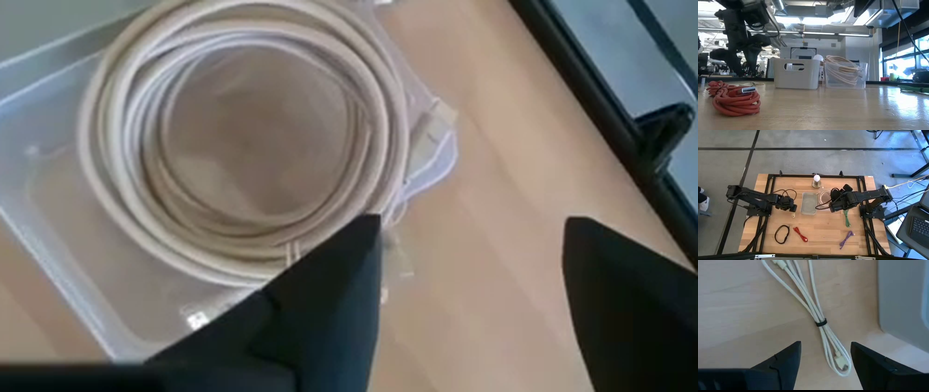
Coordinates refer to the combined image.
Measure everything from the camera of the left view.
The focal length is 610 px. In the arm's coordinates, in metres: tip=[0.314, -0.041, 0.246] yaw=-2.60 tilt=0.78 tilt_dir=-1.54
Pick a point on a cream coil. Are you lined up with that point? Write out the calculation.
Cream coil: pixel (243, 112)
Where the gripper would land if lowered straight down: (236, 297)
Gap right in the picture: about -0.006 m
Gap up in the picture: about 0.109 m
Picture right, in the arm's axes = (cos(yaw), sin(yaw)) = (cos(-2.60), sin(-2.60)) = (-0.857, -0.516)
Picture up, in the arm's axes = (-sin(yaw), cos(yaw)) = (0.516, -0.857)
Move = gap right * picture right + gap up * picture up = -0.006 * (-0.857, -0.516) + 0.109 * (0.516, -0.857) = (0.061, -0.090) m
New position = tip + move = (0.314, -0.041) + (0.061, -0.090) = (0.375, -0.131) m
Distance to move = sqrt(0.061^2 + (-0.090)^2) = 0.109 m
Lined up (within 0.02 m)? 0.109 >= 0.02, so no
